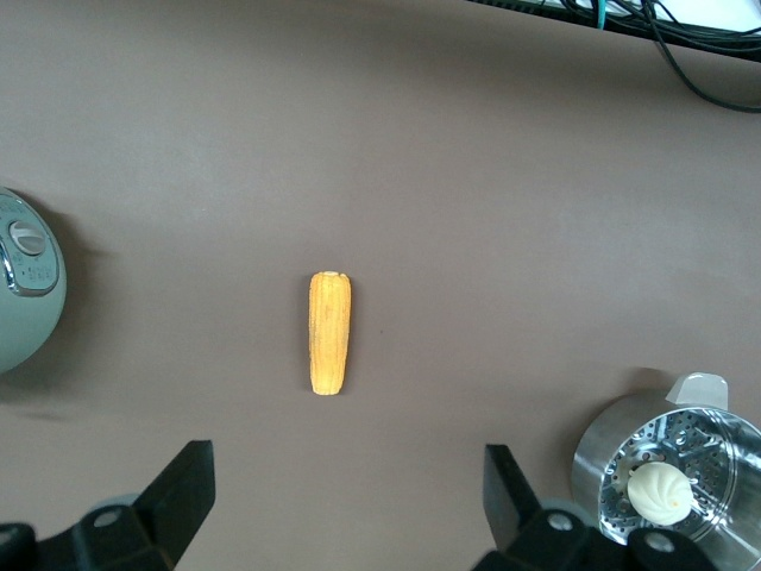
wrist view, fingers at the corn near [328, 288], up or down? Up.
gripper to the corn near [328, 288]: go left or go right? Left, no doubt.
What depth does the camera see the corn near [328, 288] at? That's 0.560 m.
